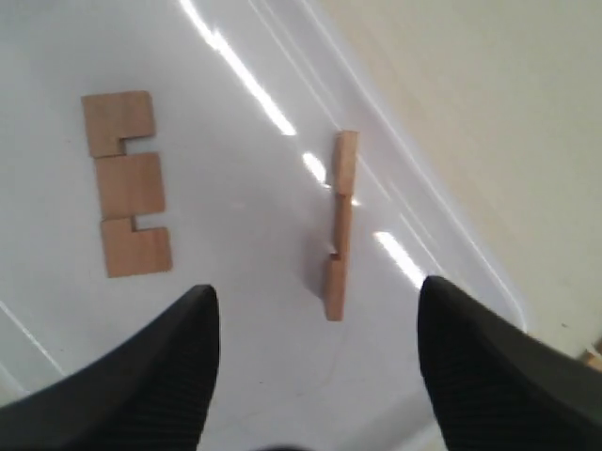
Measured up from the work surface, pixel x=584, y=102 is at 0.0 cm.
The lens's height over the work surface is 19.9 cm.
